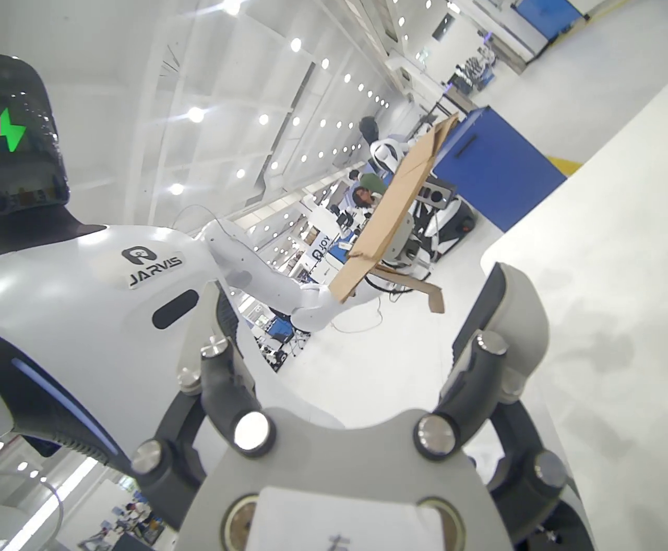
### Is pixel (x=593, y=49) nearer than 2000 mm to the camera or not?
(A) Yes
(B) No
(B) No

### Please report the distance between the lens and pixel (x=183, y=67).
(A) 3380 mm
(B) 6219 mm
(A) 3380 mm

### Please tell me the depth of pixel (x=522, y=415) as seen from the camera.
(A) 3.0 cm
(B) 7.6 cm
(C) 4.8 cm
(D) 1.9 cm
(B) 7.6 cm

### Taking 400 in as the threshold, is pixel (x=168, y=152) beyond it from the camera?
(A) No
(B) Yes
(A) No

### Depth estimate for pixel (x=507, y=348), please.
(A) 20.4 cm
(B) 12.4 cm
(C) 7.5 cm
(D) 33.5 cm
(C) 7.5 cm

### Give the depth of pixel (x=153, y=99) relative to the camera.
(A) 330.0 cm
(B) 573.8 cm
(A) 330.0 cm

